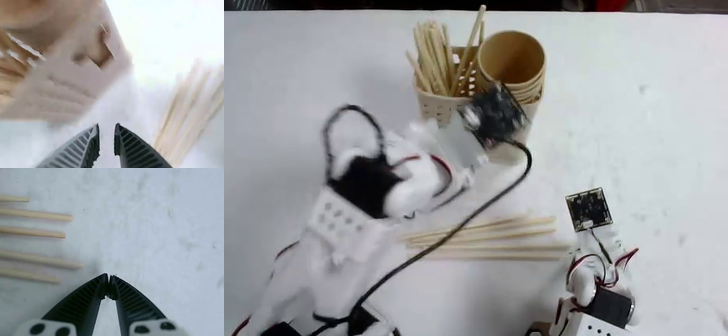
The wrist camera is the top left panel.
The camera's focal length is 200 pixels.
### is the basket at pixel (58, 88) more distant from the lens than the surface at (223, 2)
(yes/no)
No

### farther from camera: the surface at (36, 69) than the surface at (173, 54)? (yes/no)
No

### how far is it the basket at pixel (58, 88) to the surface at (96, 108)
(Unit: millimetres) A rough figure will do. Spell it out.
Ninety-eight millimetres

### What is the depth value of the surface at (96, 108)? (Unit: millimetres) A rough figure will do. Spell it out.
Two hundred ninety-five millimetres

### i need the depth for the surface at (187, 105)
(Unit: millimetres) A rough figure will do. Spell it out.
Two hundred sixty-eight millimetres

